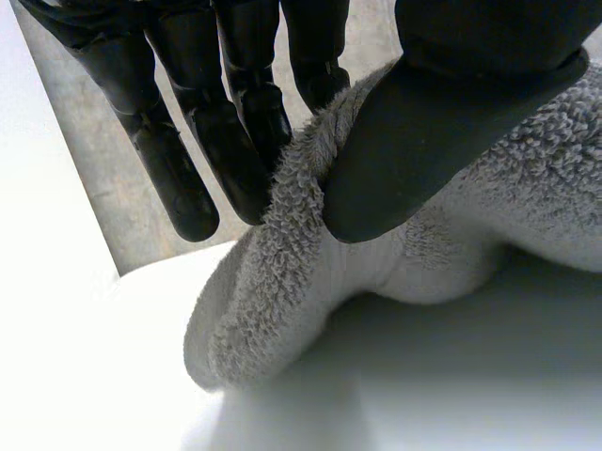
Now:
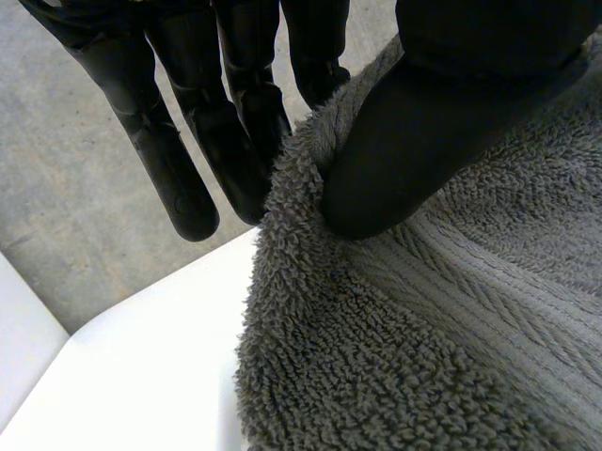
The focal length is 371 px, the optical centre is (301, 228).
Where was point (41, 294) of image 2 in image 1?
[107, 239]
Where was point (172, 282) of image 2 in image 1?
[208, 254]
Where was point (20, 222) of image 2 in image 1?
[106, 179]
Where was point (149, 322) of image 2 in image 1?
[186, 279]
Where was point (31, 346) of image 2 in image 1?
[95, 275]
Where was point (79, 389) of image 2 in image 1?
[129, 311]
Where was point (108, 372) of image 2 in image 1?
[152, 305]
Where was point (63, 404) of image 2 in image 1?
[117, 318]
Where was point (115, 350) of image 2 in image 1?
[157, 292]
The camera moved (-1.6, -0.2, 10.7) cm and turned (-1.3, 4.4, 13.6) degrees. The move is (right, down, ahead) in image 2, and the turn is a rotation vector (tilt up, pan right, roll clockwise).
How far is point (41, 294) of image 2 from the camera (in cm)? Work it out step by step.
Same point in image 1: (107, 239)
Lens distortion: small
Without the rotation = (107, 239) rotated by (1.3, -4.4, -13.6) degrees = (77, 282)
Parallax in x = 77 − 41 = 36 px
Pixels from centre = 77 − 301 = -224 px
Depth = (focal length × move right − pixels from centre × move ahead) / parallax = (371 × (-1.6) − (-224) × 10.7) / 36 = (-593.6 − (-2396.8)) / 36 = 1803.2 / 36 = 50.1 cm
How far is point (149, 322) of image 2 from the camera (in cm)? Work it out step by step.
Same point in image 1: (186, 279)
Lens distortion: small
Without the rotation = (186, 279) rotated by (1.3, -4.4, -13.6) degrees = (169, 301)
Parallax in y = 301 − 322 = -21 px
Pixels from centre = 301 − 228 = 73 px
Depth = (focal length × move down − pixels from centre × move ahead) / parallax = (371 × (-0.2) − 73 × 10.7) / (-21) = (-74.2 − 781.1) / (-21) = -855.3 / (-21) = 40.7 cm
